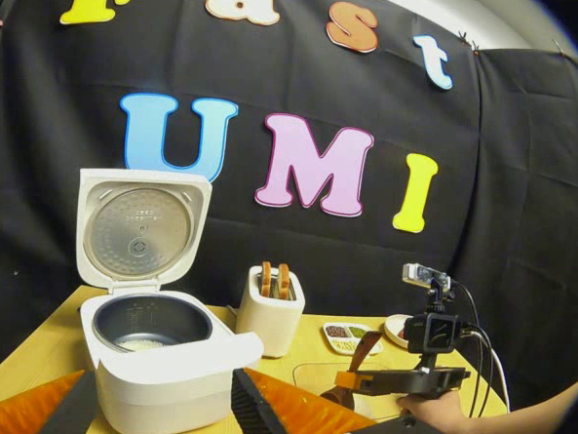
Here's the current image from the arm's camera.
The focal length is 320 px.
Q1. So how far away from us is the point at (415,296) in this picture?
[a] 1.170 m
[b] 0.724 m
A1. [a]

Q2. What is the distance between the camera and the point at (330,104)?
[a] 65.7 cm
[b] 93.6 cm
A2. [b]

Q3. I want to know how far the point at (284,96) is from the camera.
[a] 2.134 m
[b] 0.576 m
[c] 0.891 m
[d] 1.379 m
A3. [c]

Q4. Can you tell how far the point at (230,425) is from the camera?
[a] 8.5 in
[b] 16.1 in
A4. [b]

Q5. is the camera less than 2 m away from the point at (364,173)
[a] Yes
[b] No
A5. [a]

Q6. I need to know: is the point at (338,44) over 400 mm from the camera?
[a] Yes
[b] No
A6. [a]

